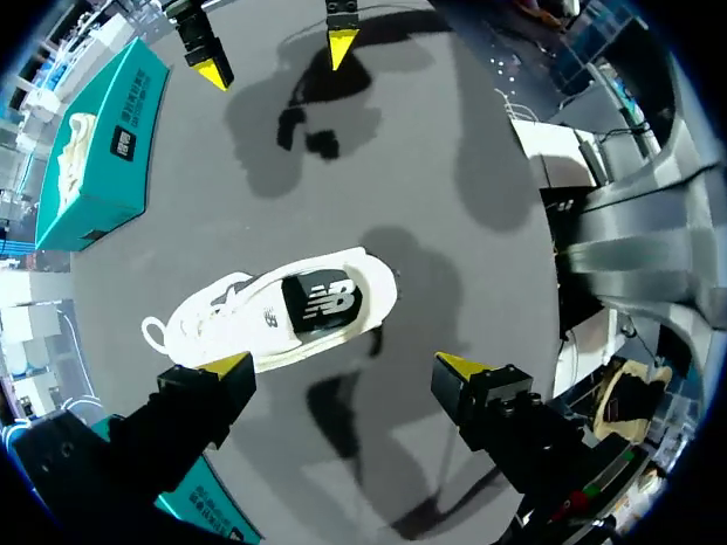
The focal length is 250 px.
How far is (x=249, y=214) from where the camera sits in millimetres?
283

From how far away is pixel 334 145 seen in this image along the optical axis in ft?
0.94

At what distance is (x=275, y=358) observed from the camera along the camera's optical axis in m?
0.18

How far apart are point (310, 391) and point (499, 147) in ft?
1.40

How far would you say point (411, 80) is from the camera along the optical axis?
0.29 metres

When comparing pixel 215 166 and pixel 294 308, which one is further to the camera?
pixel 215 166

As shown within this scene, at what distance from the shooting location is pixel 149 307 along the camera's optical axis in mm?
277

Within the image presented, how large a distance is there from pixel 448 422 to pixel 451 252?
0.777ft

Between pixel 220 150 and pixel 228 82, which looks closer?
pixel 228 82

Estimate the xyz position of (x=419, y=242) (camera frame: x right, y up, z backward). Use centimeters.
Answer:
(6.7, 3.5, -28.8)

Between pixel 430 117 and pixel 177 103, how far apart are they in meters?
0.45

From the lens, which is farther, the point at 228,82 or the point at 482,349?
the point at 482,349

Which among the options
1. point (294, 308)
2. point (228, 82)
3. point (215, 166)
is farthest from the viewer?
point (215, 166)

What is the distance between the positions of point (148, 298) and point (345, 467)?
0.40 meters

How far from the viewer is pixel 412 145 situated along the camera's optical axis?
0.29m

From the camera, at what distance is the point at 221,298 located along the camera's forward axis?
0.763 ft

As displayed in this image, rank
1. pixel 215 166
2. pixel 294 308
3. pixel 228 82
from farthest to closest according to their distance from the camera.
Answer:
pixel 215 166, pixel 294 308, pixel 228 82

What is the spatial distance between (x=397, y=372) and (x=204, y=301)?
0.24m

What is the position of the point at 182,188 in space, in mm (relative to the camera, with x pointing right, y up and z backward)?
(-267, 123, -279)

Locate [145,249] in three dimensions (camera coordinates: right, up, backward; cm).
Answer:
(-34.1, 3.4, -27.6)

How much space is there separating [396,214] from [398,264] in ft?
0.20

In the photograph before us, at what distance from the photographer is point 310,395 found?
0.933ft

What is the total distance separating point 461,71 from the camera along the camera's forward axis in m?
0.29
